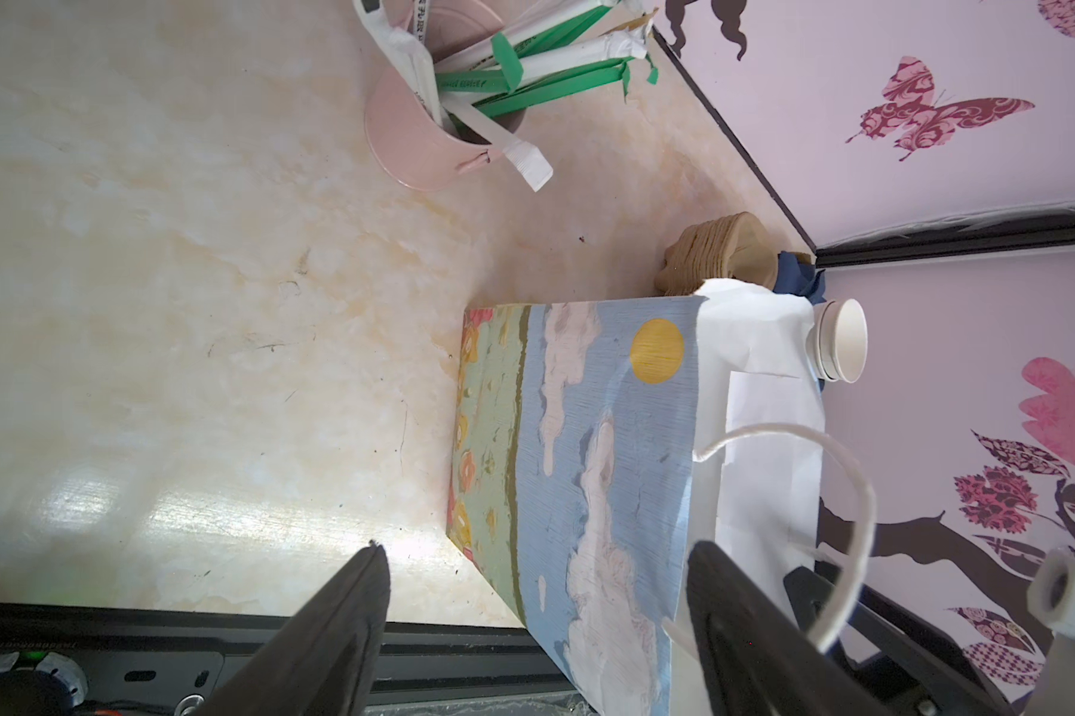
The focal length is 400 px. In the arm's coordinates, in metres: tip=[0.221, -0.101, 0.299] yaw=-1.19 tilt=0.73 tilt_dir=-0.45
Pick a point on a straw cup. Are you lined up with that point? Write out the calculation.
Straw cup: pixel (414, 148)
Where the gripper would land if lowered straight down: (340, 407)
Error right in the image ≈ 0.041 m
Error up in the image ≈ 0.187 m
Image right, in the arm's axes = (cos(yaw), sin(yaw)) = (cos(-1.19), sin(-1.19)) = (0.372, -0.928)
Image up, in the arm's axes = (-sin(yaw), cos(yaw)) = (0.928, 0.372)
Move = error right × image right + error up × image up = 0.041 × (0.372, -0.928) + 0.187 × (0.928, 0.372) = (0.189, 0.032) m
Target = tip + move = (0.221, -0.101) + (0.189, 0.032) = (0.410, -0.069) m
Distance to move = √(0.189² + 0.032²) = 0.192 m
Lined up (within 0.02 m)? 0.192 ≥ 0.02, so no
